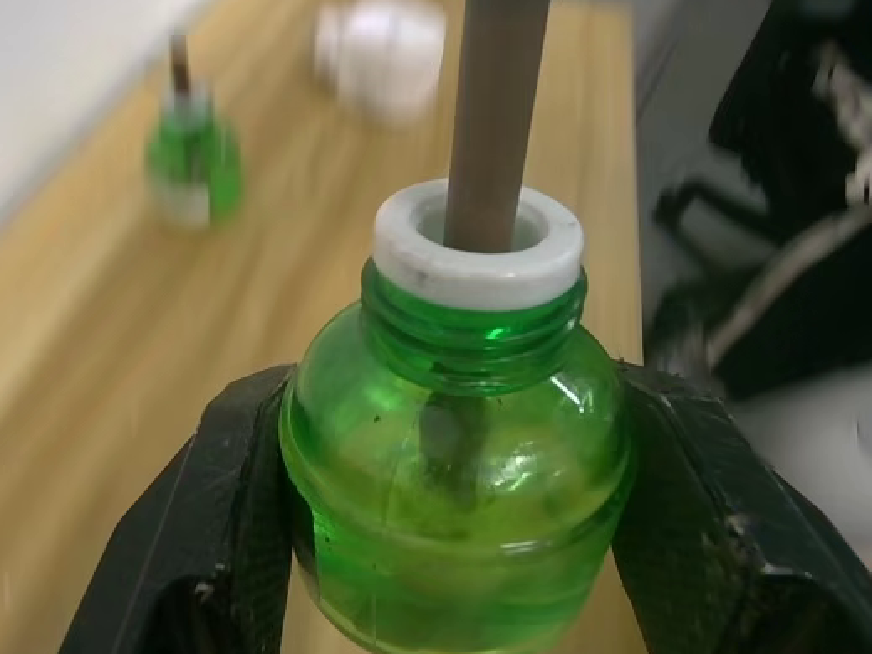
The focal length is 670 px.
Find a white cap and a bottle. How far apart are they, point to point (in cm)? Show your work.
White cap: pixel (532, 275), depth ~ 6.3 cm
Bottle: pixel (458, 440), depth ~ 6.9 cm
Gap across the image ~ 1.8 cm
Depth gap = 6.9 - 6.3 = 0.6 cm
Distance = sqrt(gap across the image**2 + depth gap**2) = sqrt(1.8**2 + 0.6**2) = 1.9 cm
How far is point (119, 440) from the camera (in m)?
0.24
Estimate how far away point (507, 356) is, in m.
0.07
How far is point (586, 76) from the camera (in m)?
0.44
